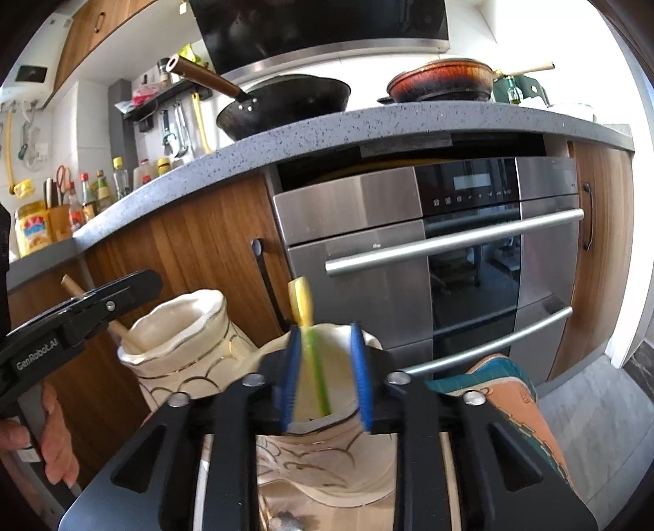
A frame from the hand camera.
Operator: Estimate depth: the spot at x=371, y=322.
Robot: 389 mm
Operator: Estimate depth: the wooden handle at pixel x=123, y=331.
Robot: 121 mm
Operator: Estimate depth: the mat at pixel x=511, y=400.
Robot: 157 mm
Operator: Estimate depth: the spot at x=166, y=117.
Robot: 697 mm
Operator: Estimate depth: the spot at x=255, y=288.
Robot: 370 mm
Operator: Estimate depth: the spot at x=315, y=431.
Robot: 87 mm
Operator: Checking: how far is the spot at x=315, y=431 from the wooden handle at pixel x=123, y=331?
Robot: 135 mm
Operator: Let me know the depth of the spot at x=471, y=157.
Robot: 306 mm
